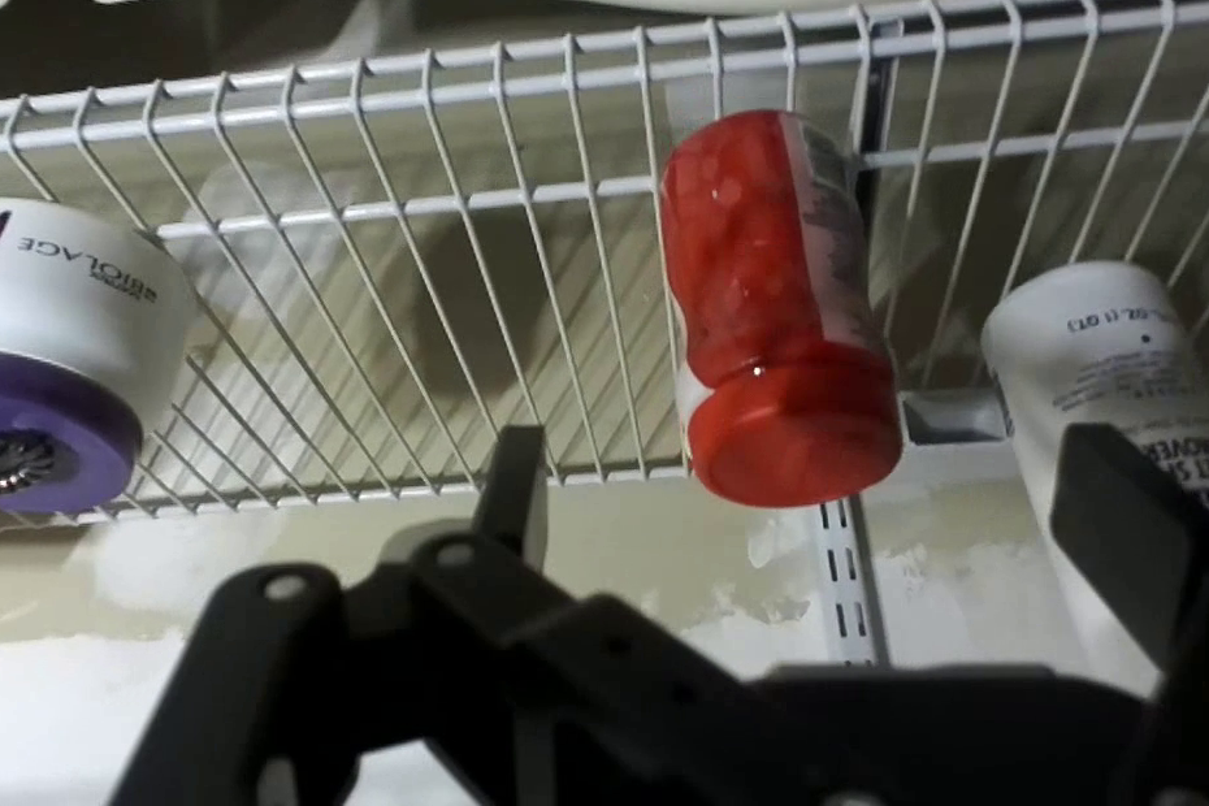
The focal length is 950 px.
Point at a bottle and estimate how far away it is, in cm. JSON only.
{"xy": [784, 368], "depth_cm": 27.2}
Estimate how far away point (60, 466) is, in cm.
34.9
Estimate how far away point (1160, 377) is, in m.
0.375
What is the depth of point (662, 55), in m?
0.332
